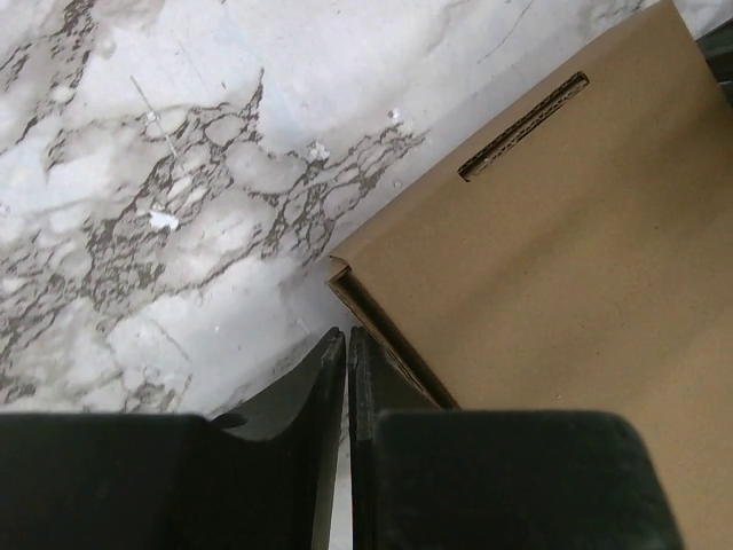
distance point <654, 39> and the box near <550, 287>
0.082 metres

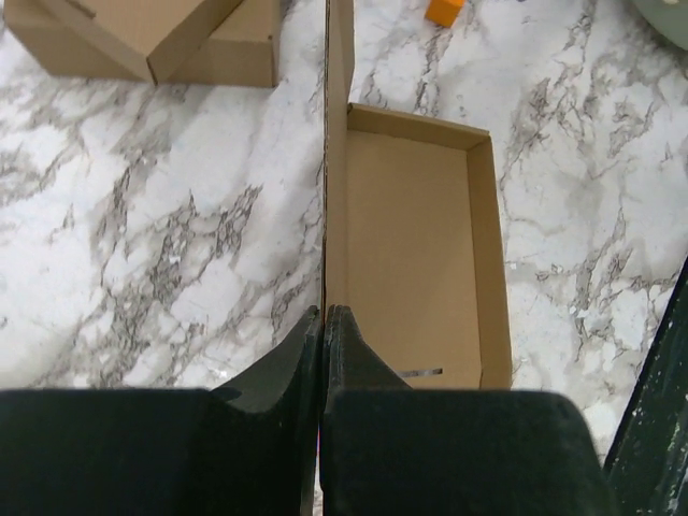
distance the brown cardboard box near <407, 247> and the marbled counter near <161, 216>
0.200 metres

